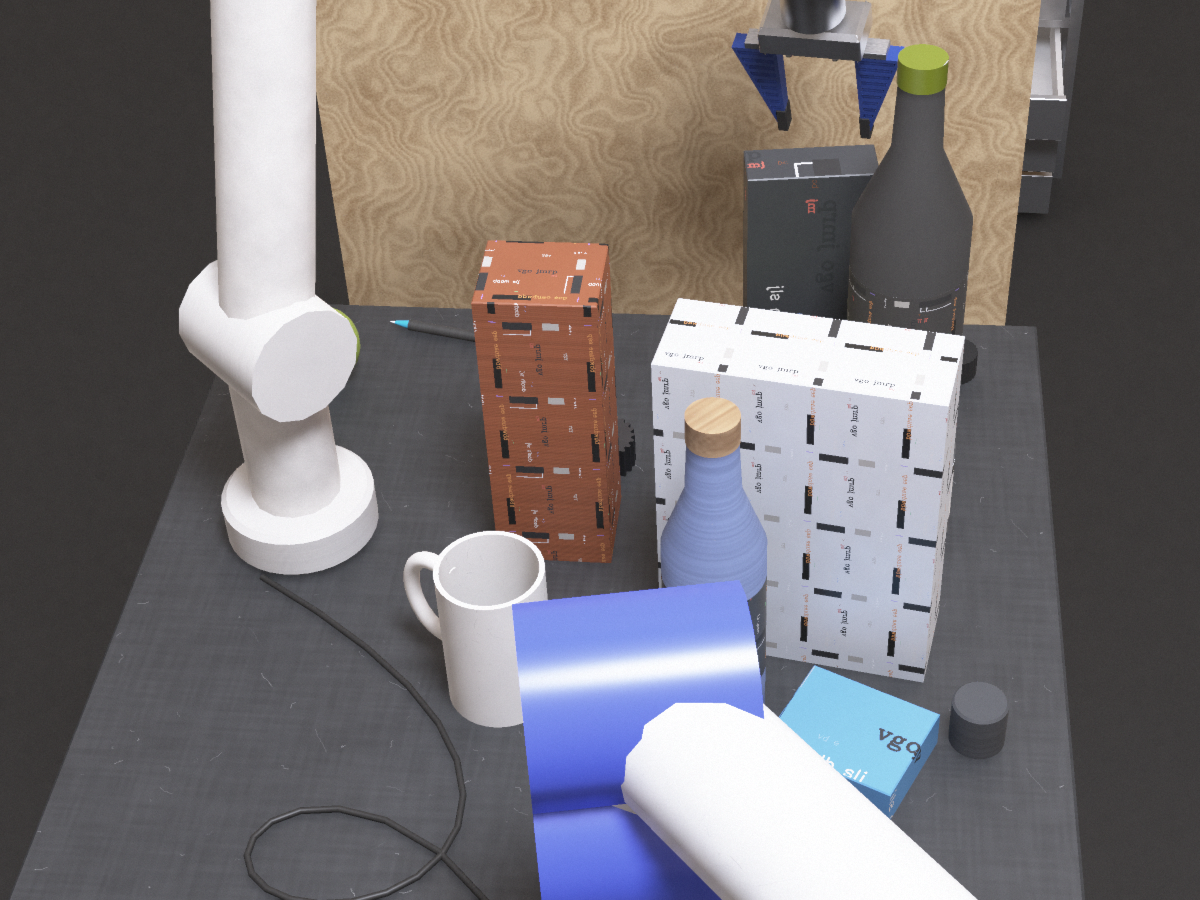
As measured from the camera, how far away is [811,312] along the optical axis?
4.652 feet

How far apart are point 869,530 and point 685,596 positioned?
11.11 inches

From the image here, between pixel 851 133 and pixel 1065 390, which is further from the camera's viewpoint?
pixel 1065 390

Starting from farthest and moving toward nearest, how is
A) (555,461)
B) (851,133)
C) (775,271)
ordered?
(851,133) → (775,271) → (555,461)

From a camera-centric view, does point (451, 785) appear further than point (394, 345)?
No

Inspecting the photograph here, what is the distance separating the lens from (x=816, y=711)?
118.4 cm

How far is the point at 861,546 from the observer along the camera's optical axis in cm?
117.2

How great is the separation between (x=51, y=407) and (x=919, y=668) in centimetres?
188.8

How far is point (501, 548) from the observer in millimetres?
1207

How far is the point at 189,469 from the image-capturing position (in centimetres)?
141.0

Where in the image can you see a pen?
(437, 329)

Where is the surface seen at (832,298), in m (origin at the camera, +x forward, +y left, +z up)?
(1.410, -0.162, 0.105)

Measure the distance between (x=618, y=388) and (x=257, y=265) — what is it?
0.35 m

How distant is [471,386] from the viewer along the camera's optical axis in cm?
146.5

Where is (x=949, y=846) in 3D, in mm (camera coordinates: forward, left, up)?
(1140, -197, -223)

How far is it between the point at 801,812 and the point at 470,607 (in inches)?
14.19

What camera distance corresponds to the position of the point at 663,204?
182.8 centimetres

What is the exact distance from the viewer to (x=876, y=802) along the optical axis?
45.13 inches
